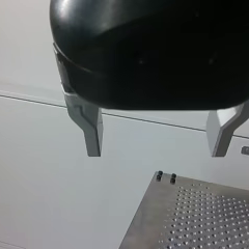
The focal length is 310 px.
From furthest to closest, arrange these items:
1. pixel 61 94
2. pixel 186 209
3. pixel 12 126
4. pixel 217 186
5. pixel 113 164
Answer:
pixel 61 94 > pixel 12 126 > pixel 113 164 > pixel 217 186 > pixel 186 209

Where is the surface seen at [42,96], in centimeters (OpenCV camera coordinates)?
(-32.6, -11.4, 127.8)

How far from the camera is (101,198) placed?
1.25 meters

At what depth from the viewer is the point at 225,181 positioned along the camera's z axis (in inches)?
43.55

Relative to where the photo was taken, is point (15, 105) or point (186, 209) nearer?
point (186, 209)

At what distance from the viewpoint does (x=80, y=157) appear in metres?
1.23

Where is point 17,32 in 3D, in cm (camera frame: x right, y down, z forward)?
(-48.7, -41.6, 146.5)

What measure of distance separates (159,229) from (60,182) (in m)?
0.88

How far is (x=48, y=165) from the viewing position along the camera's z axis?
4.176 feet

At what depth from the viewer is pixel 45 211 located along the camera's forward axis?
132.3cm

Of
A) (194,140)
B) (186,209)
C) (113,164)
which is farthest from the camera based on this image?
(113,164)

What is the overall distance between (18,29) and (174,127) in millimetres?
867

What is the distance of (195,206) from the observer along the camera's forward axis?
54.4 centimetres

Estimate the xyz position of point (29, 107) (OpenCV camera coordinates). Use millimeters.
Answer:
(-369, -66, 1242)

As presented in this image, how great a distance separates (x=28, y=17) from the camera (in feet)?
4.71

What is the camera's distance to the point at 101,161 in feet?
3.97

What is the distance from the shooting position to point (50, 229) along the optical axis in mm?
1338

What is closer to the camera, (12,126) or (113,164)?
(113,164)

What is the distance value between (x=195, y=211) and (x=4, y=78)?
1.27 metres

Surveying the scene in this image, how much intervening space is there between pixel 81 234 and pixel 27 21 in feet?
3.17

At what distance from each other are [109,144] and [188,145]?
11.54 inches

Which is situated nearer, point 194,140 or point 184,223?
point 184,223

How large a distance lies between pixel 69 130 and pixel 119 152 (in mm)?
212
